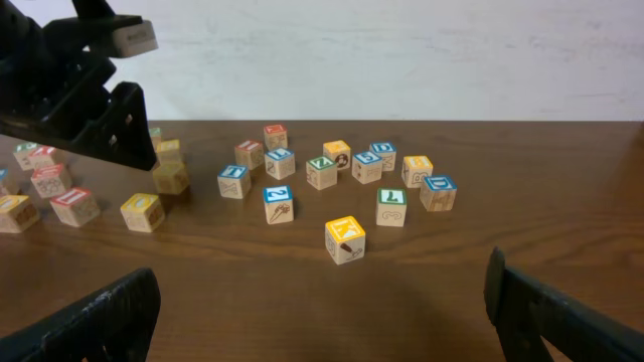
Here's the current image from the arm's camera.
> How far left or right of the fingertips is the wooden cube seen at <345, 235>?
0.023 m right, approximately.
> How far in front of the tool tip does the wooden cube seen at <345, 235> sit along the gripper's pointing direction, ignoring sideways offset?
Roughly 0.183 m ahead of the tips.
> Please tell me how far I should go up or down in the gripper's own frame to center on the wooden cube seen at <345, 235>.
The gripper's vertical error to the wooden cube seen at <345, 235>, expressed in its own frame, is 0.102 m down.
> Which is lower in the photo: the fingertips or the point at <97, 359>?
The point at <97, 359> is lower in the photo.
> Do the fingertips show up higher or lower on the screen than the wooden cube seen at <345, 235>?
In the camera image, the fingertips appear lower than the wooden cube seen at <345, 235>.
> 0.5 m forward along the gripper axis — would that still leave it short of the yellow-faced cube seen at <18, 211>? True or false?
false
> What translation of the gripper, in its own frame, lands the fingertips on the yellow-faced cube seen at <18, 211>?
Move 0.330 m left, 0.107 m down and 0.232 m forward.
